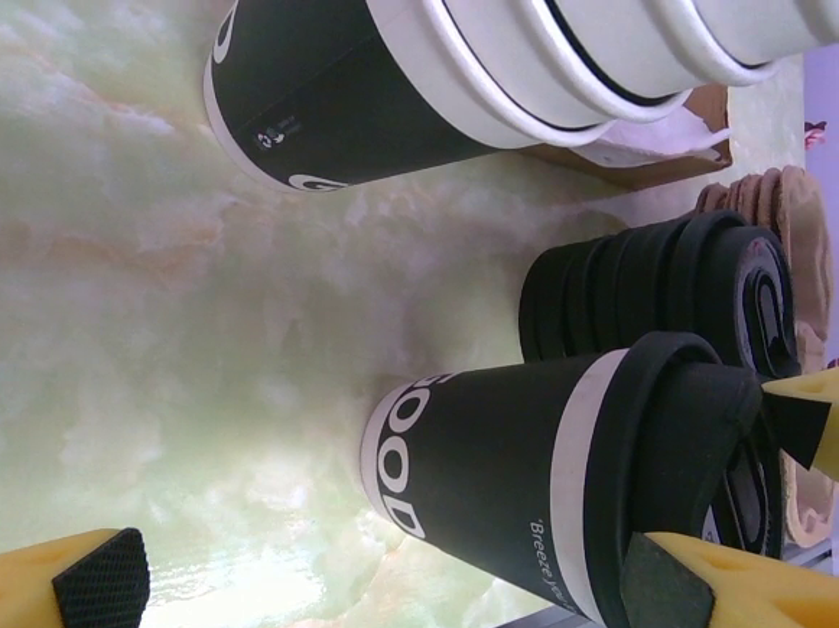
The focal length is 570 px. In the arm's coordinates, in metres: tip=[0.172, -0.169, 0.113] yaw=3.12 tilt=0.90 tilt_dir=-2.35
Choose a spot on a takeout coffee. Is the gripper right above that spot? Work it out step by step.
Takeout coffee: pixel (493, 498)
Where the gripper would land: (163, 463)
Gap right in the image ≈ 0.068 m
Gap up in the image ≈ -0.008 m
Image right, in the arm's axes = (cos(yaw), sin(yaw)) = (cos(3.12), sin(3.12)) = (-1.000, 0.022)
Image up, in the arm's axes = (-sin(yaw), cos(yaw)) = (-0.022, -1.000)
Move = gap right · image right + gap up · image up = 0.068 · (-1.000, 0.022) + (-0.008) · (-0.022, -1.000) = (-0.068, 0.009) m
Goal = tip + move = (0.172, -0.169) + (-0.068, 0.009) = (0.104, -0.160) m
Distance to move = √((-0.068)² + 0.009²) = 0.069 m
Lined up (within 0.02 m)? 0.069 ≥ 0.02, so no
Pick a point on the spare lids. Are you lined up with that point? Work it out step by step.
Spare lids: pixel (666, 289)
Where the gripper would land: (163, 463)
Gap right in the image ≈ 0.177 m
Gap up in the image ≈ 0.068 m
Image right, in the arm's axes = (cos(yaw), sin(yaw)) = (cos(3.12), sin(3.12)) = (-1.000, 0.022)
Image up, in the arm's axes = (-sin(yaw), cos(yaw)) = (-0.022, -1.000)
Move = gap right · image right + gap up · image up = 0.177 · (-1.000, 0.022) + 0.068 · (-0.022, -1.000) = (-0.178, -0.064) m
Goal = tip + move = (0.172, -0.169) + (-0.178, -0.064) = (-0.006, -0.233) m
Distance to move = √((-0.178)² + (-0.064)²) = 0.189 m
Lined up (within 0.02 m)? 0.189 ≥ 0.02, so no
